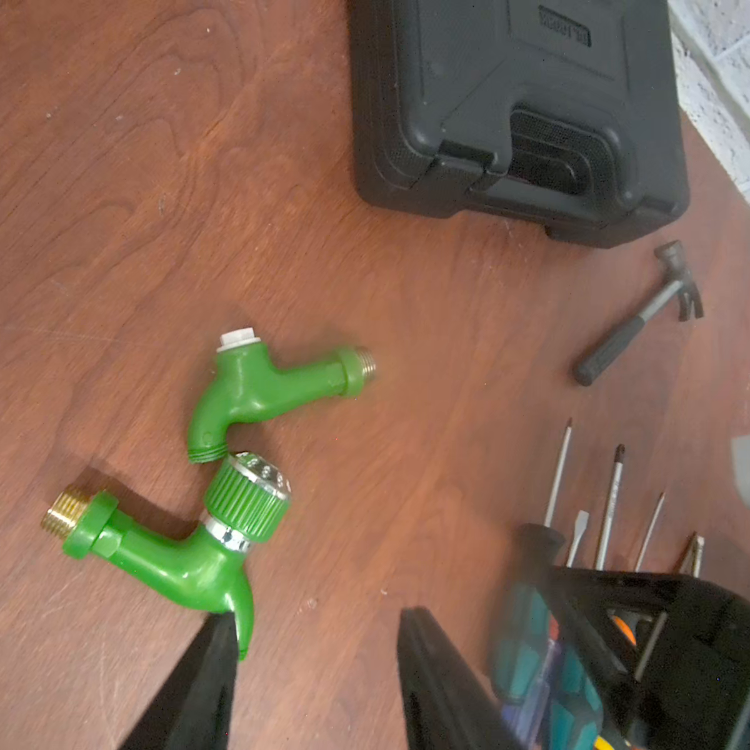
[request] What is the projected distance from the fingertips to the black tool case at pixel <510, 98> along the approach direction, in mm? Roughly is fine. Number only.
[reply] 212
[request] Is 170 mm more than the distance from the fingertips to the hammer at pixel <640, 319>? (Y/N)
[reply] N
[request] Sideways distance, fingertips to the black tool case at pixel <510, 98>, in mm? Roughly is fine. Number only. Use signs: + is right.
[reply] 104
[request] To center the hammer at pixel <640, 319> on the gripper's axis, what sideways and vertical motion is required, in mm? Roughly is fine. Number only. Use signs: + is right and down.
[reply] (259, 26)
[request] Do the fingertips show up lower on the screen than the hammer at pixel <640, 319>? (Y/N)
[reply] Y
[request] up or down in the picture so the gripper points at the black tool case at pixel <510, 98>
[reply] up
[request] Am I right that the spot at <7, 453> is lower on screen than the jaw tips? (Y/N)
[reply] N
